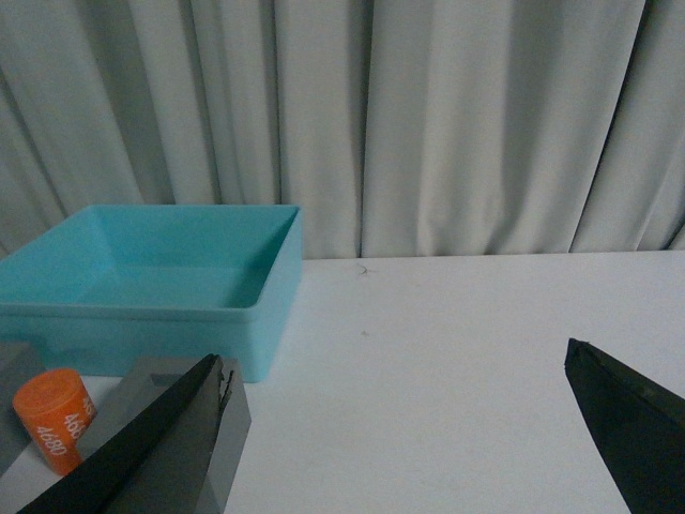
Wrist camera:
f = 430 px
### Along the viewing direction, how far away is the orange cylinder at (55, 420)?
about 32.0 cm

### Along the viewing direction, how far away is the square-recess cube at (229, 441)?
about 34.2 cm

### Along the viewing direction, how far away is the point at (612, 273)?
about 58.9 cm

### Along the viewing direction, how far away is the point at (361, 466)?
about 35.7 cm

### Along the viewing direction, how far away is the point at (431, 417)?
about 39.8 cm

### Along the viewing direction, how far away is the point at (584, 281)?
about 57.6 cm

